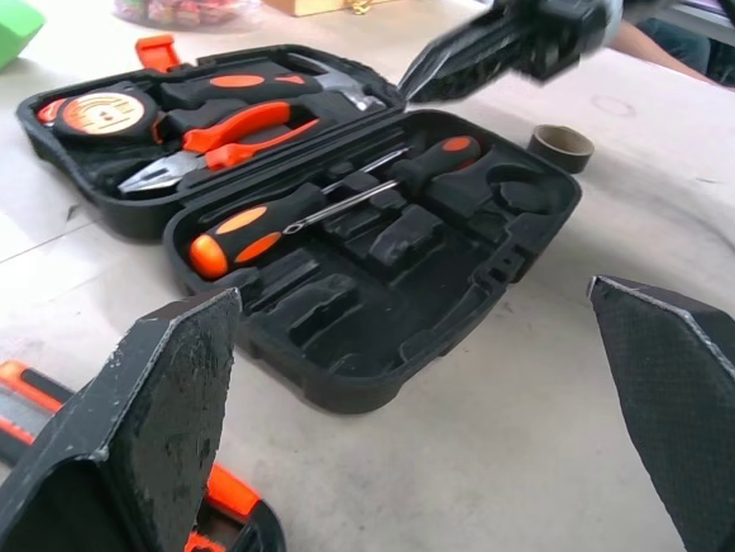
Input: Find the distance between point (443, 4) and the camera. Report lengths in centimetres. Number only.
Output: 69
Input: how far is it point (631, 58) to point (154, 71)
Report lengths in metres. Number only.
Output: 0.59
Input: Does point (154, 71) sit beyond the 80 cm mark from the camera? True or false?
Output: false
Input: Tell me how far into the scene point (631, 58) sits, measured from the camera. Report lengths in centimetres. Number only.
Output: 64
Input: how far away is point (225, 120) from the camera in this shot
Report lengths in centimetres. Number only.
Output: 32
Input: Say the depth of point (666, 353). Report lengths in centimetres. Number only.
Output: 7
